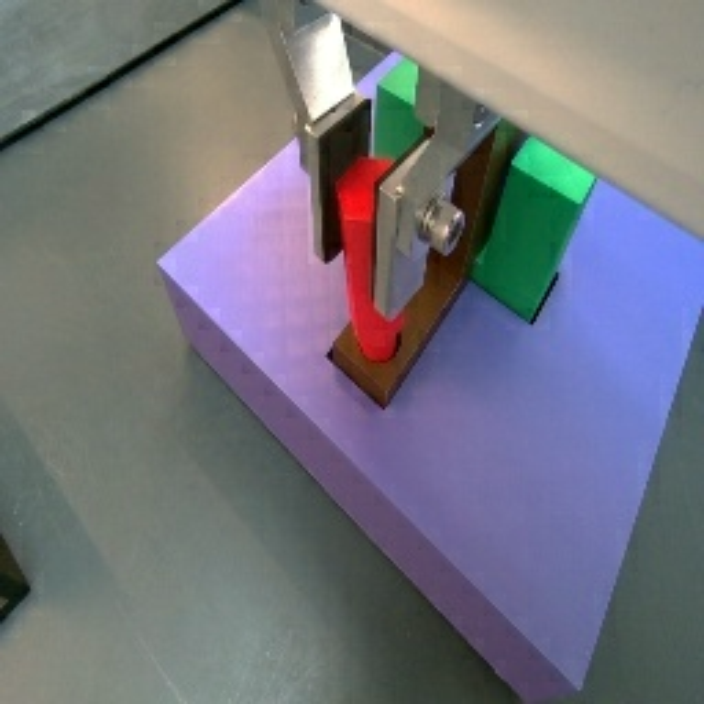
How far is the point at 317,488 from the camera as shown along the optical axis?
0.226 metres

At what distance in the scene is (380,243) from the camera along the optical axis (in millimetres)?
128

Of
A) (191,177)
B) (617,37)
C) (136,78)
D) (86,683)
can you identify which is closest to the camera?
(617,37)

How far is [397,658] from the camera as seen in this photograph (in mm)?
191

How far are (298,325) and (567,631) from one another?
0.464 ft

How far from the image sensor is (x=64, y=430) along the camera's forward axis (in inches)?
9.39

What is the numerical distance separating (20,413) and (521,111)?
282mm

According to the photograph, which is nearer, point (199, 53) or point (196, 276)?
point (196, 276)

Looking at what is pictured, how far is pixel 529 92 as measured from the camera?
0.065 m

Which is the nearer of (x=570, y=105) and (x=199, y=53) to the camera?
(x=570, y=105)

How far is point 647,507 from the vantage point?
0.223 metres

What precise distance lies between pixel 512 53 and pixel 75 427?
25.7 cm

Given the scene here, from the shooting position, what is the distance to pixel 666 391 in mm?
191

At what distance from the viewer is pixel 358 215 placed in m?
0.134

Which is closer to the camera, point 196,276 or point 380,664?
point 380,664

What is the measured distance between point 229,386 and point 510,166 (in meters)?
0.171

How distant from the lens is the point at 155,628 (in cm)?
19.6

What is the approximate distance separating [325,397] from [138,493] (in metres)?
0.113

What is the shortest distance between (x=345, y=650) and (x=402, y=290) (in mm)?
128

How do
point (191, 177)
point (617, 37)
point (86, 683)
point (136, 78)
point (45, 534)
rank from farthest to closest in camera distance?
1. point (136, 78)
2. point (191, 177)
3. point (45, 534)
4. point (86, 683)
5. point (617, 37)

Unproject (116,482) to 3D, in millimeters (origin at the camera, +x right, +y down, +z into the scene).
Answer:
(-120, 52, 226)

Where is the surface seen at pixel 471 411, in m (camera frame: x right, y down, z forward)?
(0.055, 0.019, 0.186)

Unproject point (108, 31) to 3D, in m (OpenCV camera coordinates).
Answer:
(-0.215, -0.219, 0.388)
